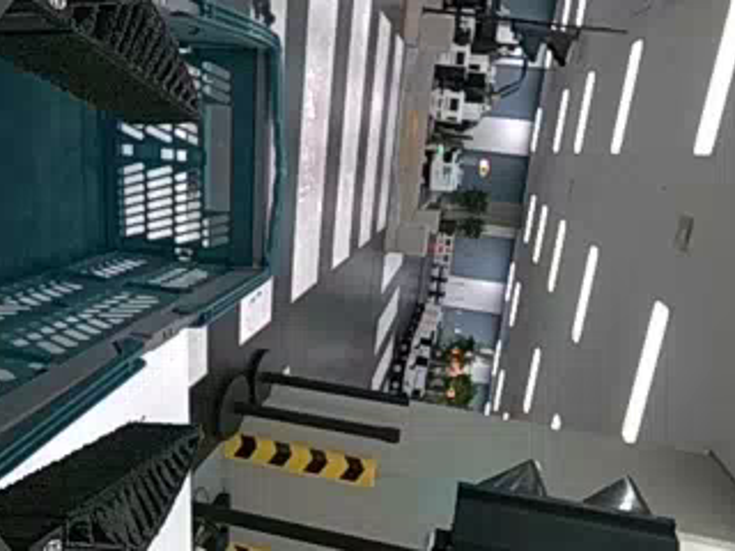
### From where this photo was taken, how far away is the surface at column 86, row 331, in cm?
Roughly 30.1cm.

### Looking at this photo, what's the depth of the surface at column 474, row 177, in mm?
Roughly 13000mm.

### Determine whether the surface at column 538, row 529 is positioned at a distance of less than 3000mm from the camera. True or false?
True.

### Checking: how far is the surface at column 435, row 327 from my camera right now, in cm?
Roughly 1153.1cm.

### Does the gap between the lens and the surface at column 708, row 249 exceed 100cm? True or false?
True.

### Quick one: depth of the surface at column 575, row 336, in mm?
Roughly 6333mm.

